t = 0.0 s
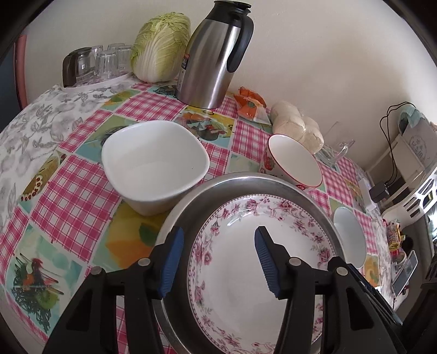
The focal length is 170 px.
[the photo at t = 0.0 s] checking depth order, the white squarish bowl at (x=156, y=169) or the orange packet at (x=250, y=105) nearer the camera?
the white squarish bowl
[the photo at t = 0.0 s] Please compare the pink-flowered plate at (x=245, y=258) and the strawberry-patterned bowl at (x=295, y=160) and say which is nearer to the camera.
the pink-flowered plate
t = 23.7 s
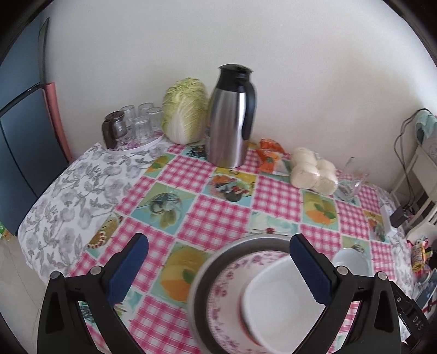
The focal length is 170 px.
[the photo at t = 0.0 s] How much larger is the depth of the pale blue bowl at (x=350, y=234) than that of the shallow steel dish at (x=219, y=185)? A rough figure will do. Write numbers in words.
sixty-one millimetres
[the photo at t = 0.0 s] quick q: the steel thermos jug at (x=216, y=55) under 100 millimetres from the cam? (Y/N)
N
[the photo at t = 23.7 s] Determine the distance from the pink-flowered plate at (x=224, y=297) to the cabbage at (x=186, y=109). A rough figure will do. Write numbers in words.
four hundred forty-two millimetres
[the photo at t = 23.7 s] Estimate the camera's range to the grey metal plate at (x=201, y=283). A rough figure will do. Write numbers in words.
two hundred three millimetres
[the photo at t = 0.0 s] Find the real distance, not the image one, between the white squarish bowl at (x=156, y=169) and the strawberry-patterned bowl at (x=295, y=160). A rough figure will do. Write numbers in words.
two hundred forty-six millimetres
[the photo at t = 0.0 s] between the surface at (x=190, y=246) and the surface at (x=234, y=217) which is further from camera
the surface at (x=234, y=217)
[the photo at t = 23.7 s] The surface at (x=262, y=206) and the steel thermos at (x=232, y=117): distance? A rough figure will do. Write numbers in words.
two hundred twenty-three millimetres
